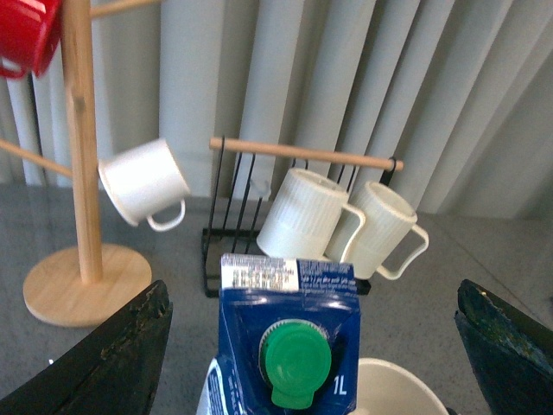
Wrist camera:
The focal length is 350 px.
Poking the red mug at (29, 22) so it drifts toward the small white mug at (309, 202): right or left side, as the camera sees it? left
For a person standing where the camera is and facing the same way, which hand, right or left, is nearer to the cup? left
Towing the small white mug at (309, 202) and the red mug at (29, 22) away from the lens together, is the small white mug at (309, 202) the trailing one? no
If the red mug at (29, 22) is struck on the side facing away from the small white mug at (309, 202), which way does it get knocked from the camera's view, right or left? right
Using a heat-style depth colormap where near is light and far is dark, would the red mug at (29, 22) or the small white mug at (309, 202) be the lighter patch? Answer the red mug at (29, 22) or the small white mug at (309, 202). the red mug
